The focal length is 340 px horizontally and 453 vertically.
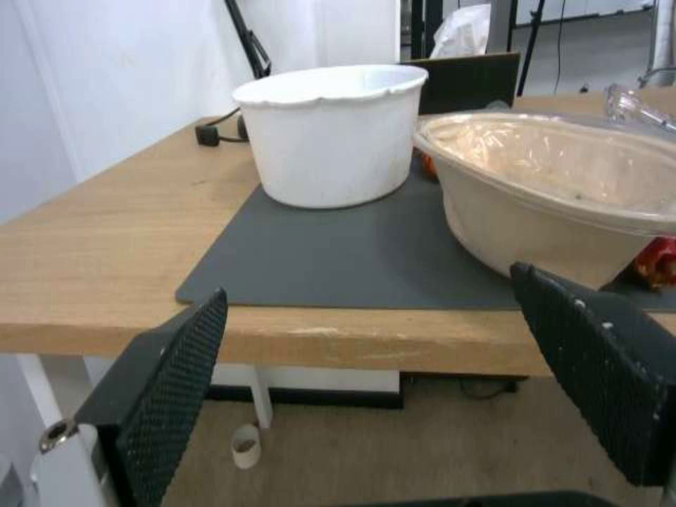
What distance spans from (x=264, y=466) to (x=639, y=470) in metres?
1.068

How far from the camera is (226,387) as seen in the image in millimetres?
1186

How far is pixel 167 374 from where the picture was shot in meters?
0.082

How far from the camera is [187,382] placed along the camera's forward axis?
92mm

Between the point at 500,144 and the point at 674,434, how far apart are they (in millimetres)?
257

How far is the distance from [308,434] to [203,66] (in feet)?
2.733

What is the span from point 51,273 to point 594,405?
414 millimetres

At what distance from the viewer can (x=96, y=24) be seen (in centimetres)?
81.1

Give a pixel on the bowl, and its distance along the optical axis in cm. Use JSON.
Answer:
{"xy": [521, 218], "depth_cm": 19.5}

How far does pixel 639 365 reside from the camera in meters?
0.067

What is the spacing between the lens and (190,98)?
2.751ft

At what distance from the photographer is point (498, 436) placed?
1.046 metres

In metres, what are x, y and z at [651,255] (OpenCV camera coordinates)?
(0.197, 0.000, 0.212)

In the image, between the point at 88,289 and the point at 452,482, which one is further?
the point at 452,482

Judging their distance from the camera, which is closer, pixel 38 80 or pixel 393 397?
pixel 38 80

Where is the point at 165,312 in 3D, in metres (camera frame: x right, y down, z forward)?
(-0.130, 0.032, 0.260)

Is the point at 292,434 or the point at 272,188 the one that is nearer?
the point at 272,188

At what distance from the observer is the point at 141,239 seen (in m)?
0.362
